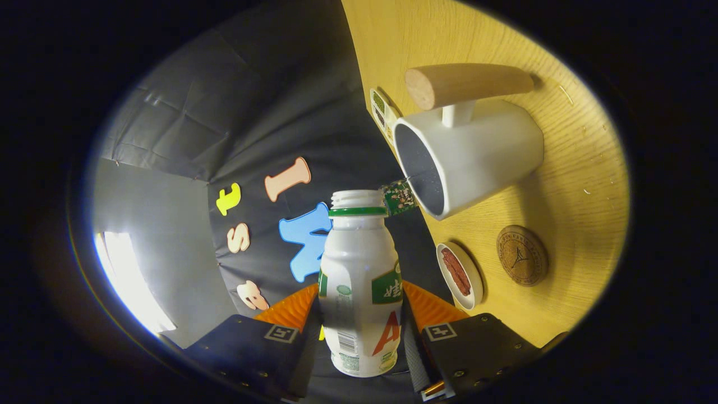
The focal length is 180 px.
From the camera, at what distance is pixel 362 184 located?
85.2 cm

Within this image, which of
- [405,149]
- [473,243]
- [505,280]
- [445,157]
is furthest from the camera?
[473,243]

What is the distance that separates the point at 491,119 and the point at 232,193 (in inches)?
53.80

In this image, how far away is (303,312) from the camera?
89 millimetres

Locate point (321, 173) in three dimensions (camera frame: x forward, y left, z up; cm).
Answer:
(90.7, 22.3, 20.8)

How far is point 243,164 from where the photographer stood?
1.007m

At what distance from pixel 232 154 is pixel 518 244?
148.8 centimetres

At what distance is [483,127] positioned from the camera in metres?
0.084

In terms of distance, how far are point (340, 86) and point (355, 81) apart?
0.091m

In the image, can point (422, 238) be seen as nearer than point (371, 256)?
No

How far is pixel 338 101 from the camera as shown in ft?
2.830

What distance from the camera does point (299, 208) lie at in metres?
0.899

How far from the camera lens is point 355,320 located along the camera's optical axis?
0.092 meters

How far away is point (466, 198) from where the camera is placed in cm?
9.5

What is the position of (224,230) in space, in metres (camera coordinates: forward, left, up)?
(1.006, 0.979, -0.174)

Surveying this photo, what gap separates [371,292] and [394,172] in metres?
0.786

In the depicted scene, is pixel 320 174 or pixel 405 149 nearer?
pixel 405 149
